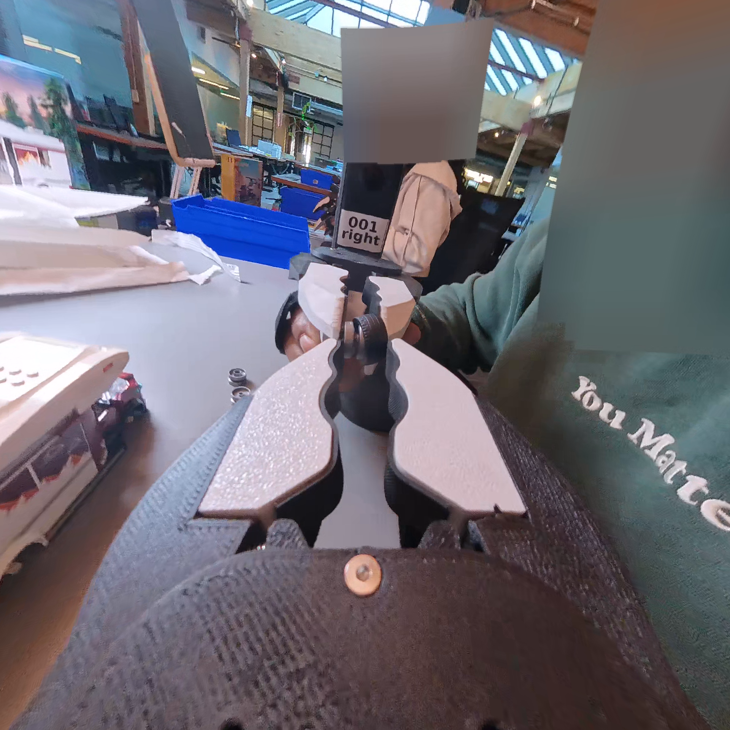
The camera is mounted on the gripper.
(1) the depth at the point at (613, 472)?
a: 10 cm
b: 6 cm
c: 18 cm
d: 3 cm
Solution: c
(2) the depth at the point at (386, 449)?
a: 69 cm
b: 44 cm
c: 28 cm
Solution: c
(3) the depth at the point at (672, 659)?
a: 13 cm
b: 33 cm
c: 21 cm
Solution: a
(4) the depth at the point at (90, 39)?
a: 940 cm
b: 236 cm
c: 594 cm
d: 375 cm
Solution: d
(5) the depth at the point at (560, 385)?
a: 23 cm
b: 14 cm
c: 8 cm
Solution: a
(6) the depth at the point at (268, 202)?
a: 78 cm
b: 131 cm
Solution: b
(7) I need the actual distance from the point at (268, 202) to the point at (560, 385), not the on-screen one.
a: 73 cm
b: 37 cm
c: 19 cm
d: 141 cm
Solution: d
(8) What's the distance from my viewpoint to the point at (44, 463)?
a: 27 cm
b: 16 cm
Solution: b
